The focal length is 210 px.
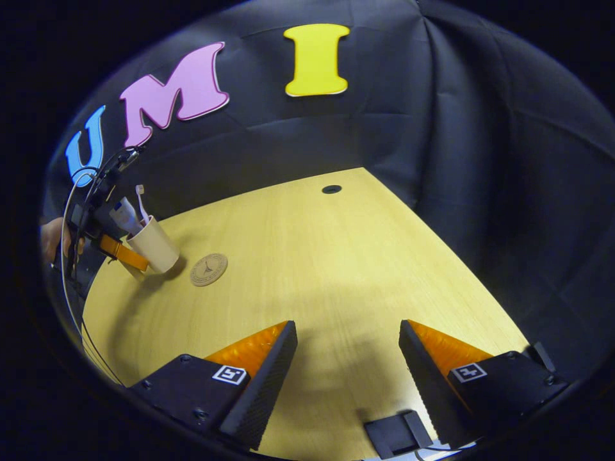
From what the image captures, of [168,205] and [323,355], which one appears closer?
[323,355]

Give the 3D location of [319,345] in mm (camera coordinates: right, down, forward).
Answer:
(8, 150, 205)

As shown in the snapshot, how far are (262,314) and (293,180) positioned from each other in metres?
0.498

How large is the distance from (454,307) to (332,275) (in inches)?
7.10

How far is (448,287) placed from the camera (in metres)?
0.218

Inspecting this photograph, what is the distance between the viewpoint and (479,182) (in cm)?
39.7

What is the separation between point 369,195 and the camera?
0.476 metres

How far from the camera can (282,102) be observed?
45.5 centimetres

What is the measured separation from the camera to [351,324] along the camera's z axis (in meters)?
0.220

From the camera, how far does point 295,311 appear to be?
25.7cm

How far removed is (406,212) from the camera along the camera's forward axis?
38.8 centimetres

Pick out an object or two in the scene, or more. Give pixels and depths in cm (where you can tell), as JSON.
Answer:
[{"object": "worktop", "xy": [331, 269], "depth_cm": 30.7}, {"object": "cup", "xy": [154, 245]}]

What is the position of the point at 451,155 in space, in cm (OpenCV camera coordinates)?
(38.8, -24.5, 43.5)

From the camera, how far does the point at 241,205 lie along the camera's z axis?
58.9cm

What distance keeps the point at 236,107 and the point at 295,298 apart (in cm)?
53.9

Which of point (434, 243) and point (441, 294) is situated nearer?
point (441, 294)

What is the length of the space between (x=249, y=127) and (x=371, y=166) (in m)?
0.410

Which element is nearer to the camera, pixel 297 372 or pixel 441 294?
pixel 297 372
